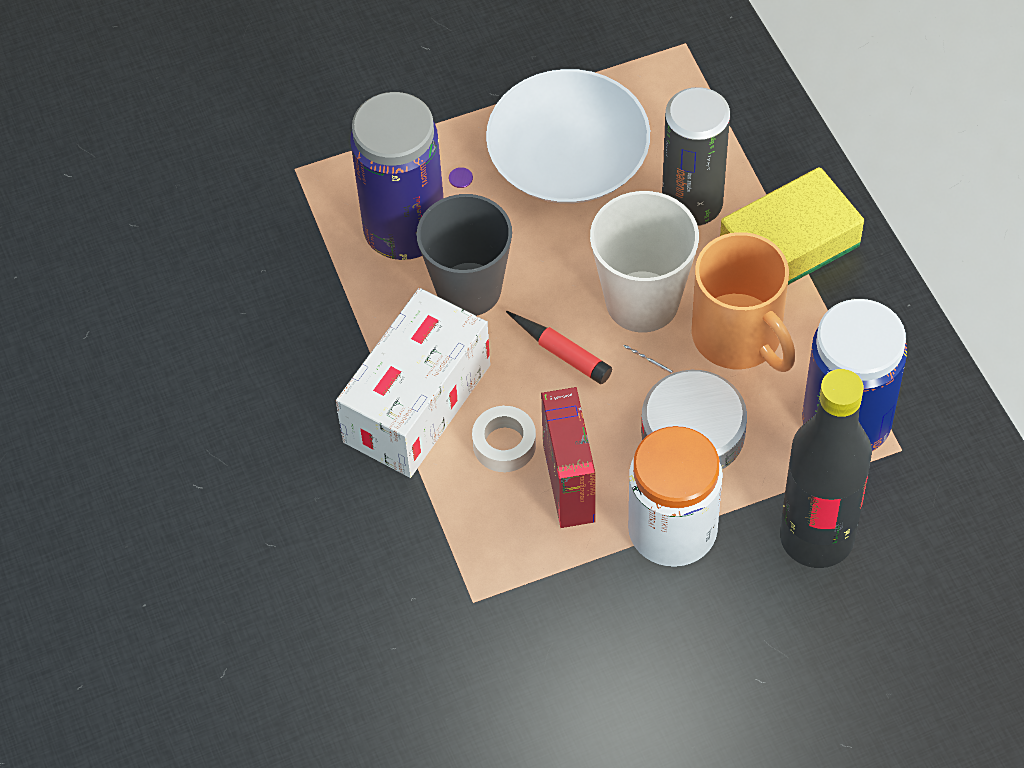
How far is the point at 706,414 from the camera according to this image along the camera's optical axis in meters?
1.981

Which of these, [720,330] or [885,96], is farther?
[885,96]

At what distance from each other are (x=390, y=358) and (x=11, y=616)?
1.191 feet

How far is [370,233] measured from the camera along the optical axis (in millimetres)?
2087

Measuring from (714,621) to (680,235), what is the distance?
0.326 metres

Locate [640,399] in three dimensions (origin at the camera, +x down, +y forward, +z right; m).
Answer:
(0.013, 2.030, 0.106)

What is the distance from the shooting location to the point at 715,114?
201.1 centimetres

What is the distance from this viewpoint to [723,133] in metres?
2.013

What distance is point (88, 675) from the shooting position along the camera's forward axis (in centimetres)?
191.8

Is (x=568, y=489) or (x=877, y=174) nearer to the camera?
(x=568, y=489)

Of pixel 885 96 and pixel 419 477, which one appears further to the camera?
pixel 885 96

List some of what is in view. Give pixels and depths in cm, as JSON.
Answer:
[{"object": "mug", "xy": [741, 283], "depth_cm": 206.1}, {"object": "jar", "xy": [395, 170], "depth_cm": 199.1}]

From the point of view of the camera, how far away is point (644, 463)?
1872 mm

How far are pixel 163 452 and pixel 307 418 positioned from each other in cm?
12.1

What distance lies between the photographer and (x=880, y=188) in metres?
2.945

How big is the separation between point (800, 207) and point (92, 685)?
0.706 metres

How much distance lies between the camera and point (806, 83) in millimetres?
3028

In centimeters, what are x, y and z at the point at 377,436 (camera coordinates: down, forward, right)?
(4.2, 196.8, -10.8)
